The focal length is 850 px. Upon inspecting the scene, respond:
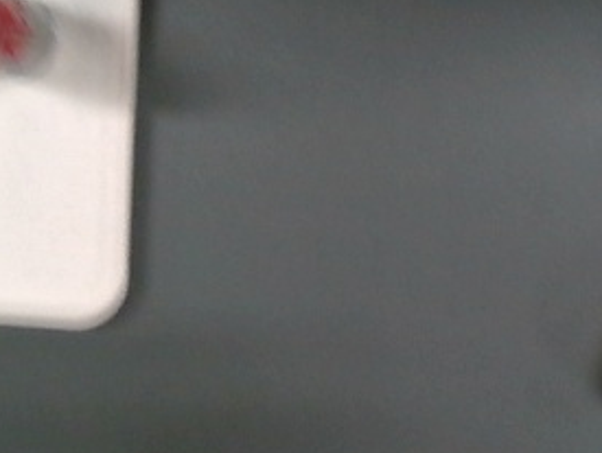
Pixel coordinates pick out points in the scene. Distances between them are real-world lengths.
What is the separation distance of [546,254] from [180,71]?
26.0 cm

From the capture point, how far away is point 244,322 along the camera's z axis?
1.832ft

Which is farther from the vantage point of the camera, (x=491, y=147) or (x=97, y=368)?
(x=97, y=368)

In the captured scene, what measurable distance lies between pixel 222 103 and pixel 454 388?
23.5cm

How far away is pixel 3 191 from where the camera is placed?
1.877 ft

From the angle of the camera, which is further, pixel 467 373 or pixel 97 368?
pixel 97 368

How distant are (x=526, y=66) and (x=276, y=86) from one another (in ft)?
0.52

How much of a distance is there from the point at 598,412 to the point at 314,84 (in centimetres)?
28.1

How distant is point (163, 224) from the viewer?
56.0 cm

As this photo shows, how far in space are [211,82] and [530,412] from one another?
29.6 cm

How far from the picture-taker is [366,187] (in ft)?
1.76

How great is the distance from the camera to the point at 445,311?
21.22 inches

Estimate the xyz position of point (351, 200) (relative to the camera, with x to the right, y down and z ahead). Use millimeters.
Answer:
(33, -17, 540)

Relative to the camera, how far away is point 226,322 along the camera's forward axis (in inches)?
22.05

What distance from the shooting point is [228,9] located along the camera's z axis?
0.54m

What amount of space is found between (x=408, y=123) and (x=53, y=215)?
0.23 meters

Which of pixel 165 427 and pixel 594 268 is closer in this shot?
pixel 594 268

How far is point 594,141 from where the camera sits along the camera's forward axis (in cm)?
51.4

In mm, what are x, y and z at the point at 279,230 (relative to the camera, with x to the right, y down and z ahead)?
(-12, 3, 549)

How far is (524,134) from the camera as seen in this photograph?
1.707ft

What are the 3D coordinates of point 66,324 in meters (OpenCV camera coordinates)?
(-0.147, 0.063, 0.575)
